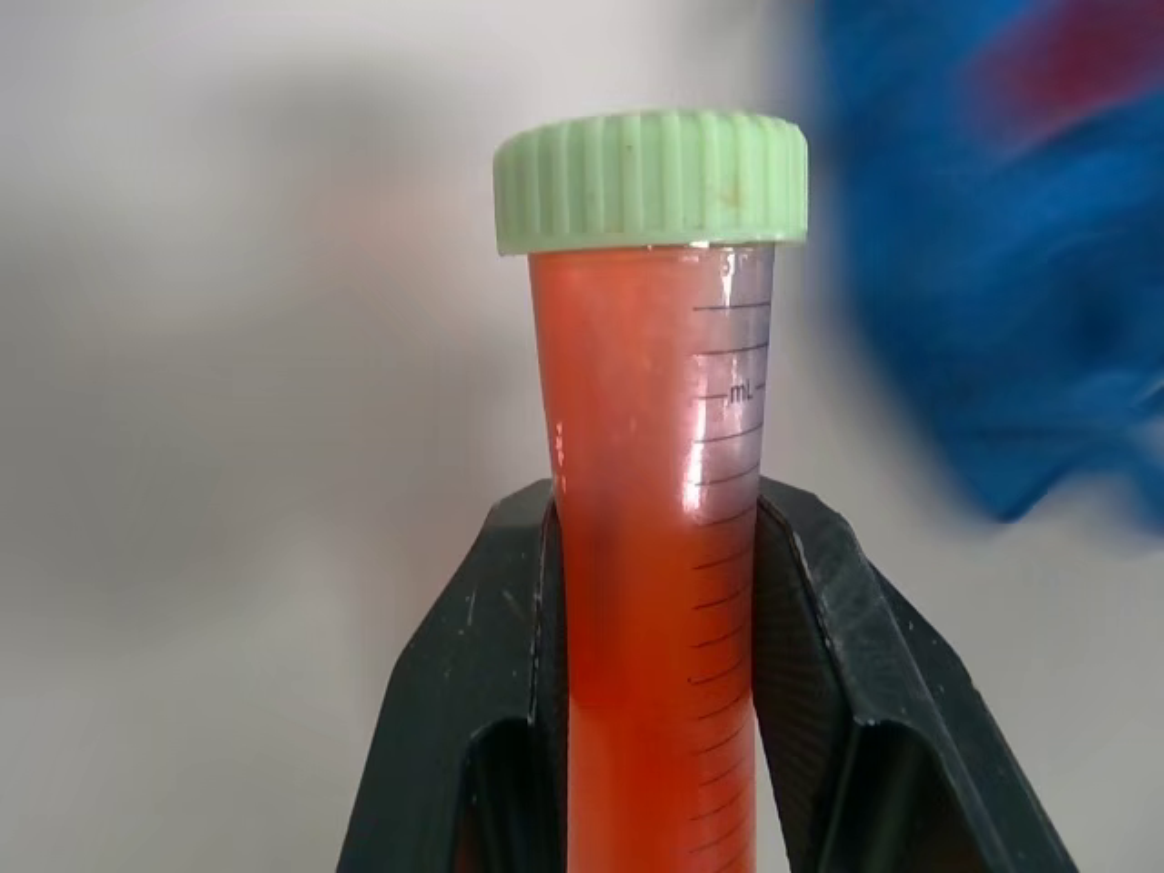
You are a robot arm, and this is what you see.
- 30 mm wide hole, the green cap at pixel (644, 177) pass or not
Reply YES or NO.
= YES
